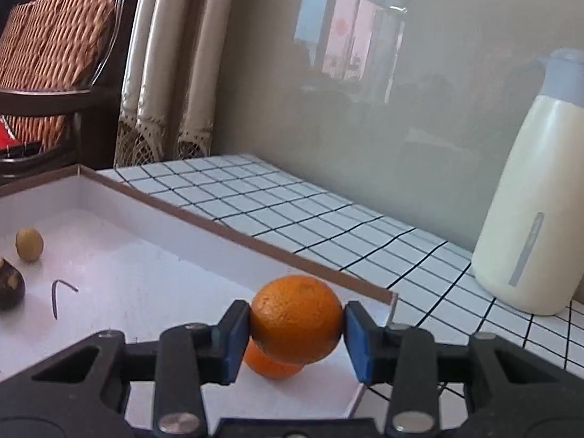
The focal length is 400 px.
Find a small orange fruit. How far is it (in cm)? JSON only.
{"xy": [296, 313], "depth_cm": 13.1}
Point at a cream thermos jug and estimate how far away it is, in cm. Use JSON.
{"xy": [551, 202], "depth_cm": 33.2}
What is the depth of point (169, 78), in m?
0.670
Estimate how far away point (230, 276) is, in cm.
32.1
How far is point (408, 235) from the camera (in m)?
0.505
